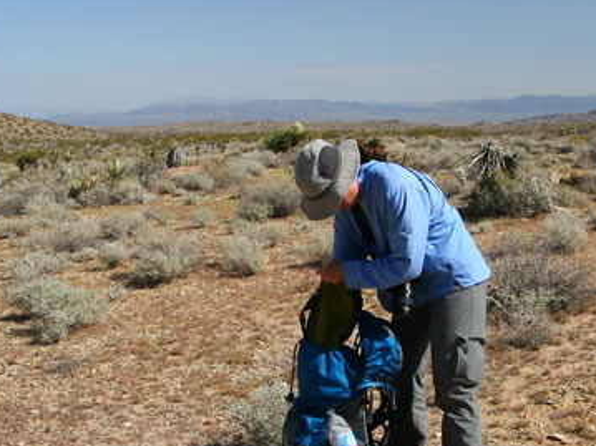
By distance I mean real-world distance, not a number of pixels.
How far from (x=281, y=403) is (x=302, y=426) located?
3.83 feet

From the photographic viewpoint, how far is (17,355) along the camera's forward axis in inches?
268

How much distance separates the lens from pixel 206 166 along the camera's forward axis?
795 inches

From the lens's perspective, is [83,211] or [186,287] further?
[83,211]

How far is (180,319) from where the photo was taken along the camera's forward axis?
7.84m

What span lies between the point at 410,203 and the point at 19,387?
4.27 meters

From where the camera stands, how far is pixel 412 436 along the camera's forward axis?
378 centimetres

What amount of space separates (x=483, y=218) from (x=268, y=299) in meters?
5.51

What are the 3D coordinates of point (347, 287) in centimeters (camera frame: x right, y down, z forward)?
(22, 29, 333)

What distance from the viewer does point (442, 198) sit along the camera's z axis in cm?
352

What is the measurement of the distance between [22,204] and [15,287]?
292 inches

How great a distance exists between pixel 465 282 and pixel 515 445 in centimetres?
174

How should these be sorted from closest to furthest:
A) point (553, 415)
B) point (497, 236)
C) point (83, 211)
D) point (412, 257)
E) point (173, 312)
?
1. point (412, 257)
2. point (553, 415)
3. point (173, 312)
4. point (497, 236)
5. point (83, 211)

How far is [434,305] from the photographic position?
3.37m

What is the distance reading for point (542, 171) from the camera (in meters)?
16.4

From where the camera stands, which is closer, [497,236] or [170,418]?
[170,418]

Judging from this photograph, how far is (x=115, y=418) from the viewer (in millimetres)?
5376

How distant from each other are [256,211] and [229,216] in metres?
1.04

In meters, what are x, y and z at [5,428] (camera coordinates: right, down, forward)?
(-2.10, 1.48, 5.21)

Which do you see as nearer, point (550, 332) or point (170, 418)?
point (170, 418)

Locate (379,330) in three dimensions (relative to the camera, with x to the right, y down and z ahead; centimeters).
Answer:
(38, 52, 351)

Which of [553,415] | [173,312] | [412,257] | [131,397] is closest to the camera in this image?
[412,257]

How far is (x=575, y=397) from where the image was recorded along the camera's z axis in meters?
5.17
